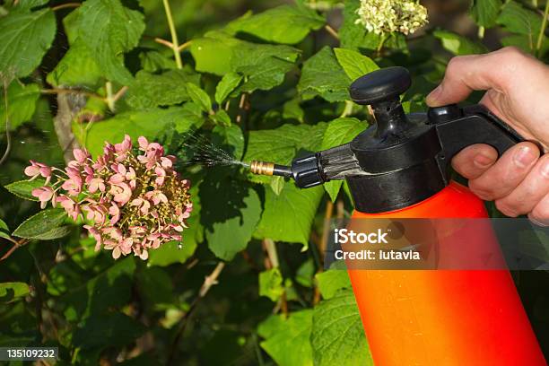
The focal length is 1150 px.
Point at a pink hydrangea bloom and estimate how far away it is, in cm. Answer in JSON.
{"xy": [120, 196], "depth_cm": 82.4}
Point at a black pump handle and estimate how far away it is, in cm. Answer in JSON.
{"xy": [470, 129], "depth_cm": 81.6}
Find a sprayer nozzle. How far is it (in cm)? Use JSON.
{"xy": [270, 169], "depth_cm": 80.8}
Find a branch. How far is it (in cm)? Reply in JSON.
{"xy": [194, 306], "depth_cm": 120.8}
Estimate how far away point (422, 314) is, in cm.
78.8
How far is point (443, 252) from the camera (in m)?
0.803
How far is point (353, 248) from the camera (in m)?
0.817
